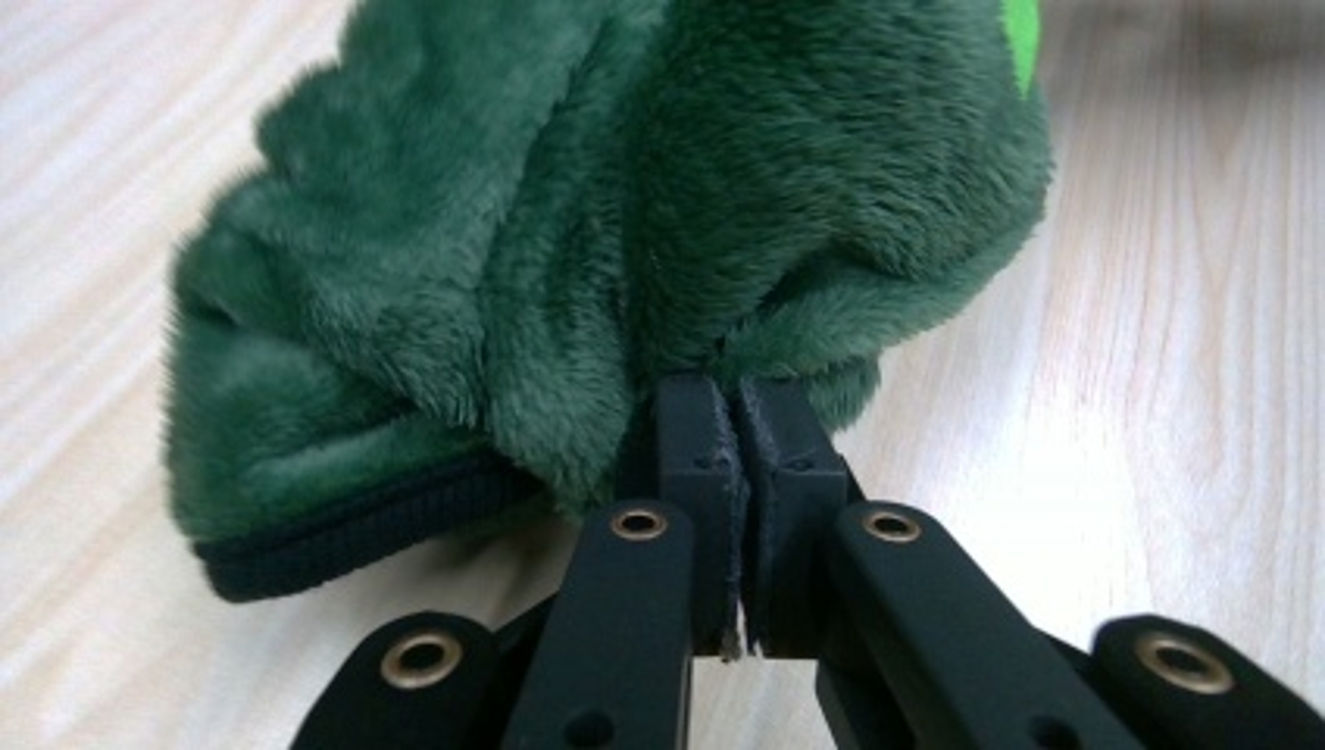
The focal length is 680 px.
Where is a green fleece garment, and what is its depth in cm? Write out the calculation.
Location: (585, 195)
Edge pixels: (176, 270), (995, 270)
Apparent size = 995 - 176 = 819 px
Physical size ≈ 11.2 cm
Depth = focal length * physical size / apparent size = 680 * 11.2 / 819 = 9.3 cm
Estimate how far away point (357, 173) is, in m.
0.097
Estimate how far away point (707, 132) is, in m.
0.089
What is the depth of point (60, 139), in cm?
19.3
